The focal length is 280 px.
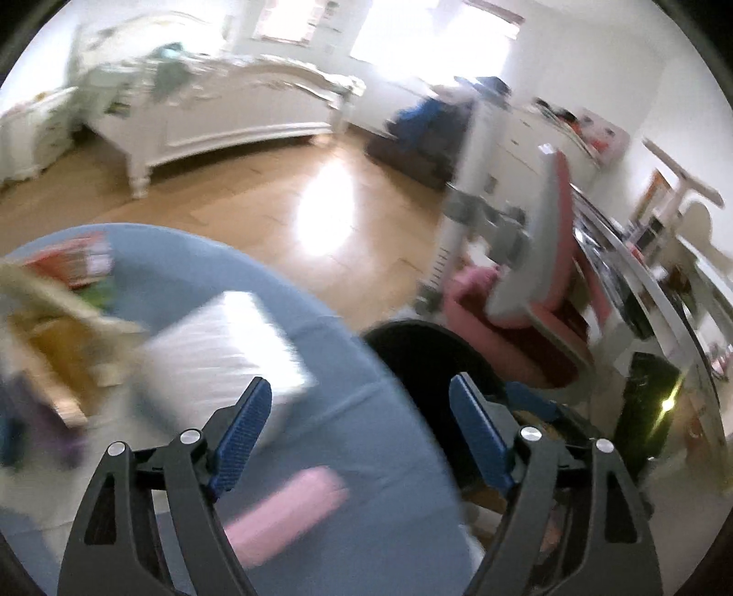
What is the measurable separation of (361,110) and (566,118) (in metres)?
2.31

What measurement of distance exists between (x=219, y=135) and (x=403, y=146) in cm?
157.8

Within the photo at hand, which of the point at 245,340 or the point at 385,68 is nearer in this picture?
the point at 245,340

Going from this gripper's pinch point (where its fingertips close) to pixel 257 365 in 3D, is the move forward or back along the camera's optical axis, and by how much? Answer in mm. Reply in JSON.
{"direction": "forward", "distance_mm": 28}

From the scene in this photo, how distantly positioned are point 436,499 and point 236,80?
5.751 feet

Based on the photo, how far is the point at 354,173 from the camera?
2.00 meters

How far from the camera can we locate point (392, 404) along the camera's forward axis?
0.643 feet

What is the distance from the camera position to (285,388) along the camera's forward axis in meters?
0.16

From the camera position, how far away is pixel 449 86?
1.78 m

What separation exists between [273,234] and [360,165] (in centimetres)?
137.4

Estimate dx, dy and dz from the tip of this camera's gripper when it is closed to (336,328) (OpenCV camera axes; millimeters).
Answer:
(-18, -17, 93)

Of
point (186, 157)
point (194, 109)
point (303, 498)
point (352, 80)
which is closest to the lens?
point (303, 498)

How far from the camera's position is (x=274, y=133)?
1.64 m

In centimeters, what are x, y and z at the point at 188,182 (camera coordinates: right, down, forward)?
(-93.0, -66.5, 121.4)

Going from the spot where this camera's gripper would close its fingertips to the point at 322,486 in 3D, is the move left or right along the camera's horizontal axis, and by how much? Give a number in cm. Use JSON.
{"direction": "left", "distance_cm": 2.0}

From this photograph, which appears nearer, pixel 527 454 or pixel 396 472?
pixel 527 454

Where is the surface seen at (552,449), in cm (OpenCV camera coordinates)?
(5.7, 4.2, 6.2)

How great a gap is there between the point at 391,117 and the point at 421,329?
316.9cm

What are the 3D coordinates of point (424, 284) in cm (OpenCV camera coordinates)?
(17.8, -5.9, 77.2)

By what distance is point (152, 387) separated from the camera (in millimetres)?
137

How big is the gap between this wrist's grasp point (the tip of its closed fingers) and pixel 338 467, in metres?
0.07

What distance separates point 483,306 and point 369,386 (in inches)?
18.24

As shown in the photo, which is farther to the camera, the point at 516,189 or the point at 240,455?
the point at 516,189

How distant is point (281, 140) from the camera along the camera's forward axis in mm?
2039

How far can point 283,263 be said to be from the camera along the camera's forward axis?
1.07m

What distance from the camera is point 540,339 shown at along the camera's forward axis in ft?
1.67

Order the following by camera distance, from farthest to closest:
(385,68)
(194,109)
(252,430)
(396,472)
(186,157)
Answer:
(385,68)
(186,157)
(194,109)
(396,472)
(252,430)
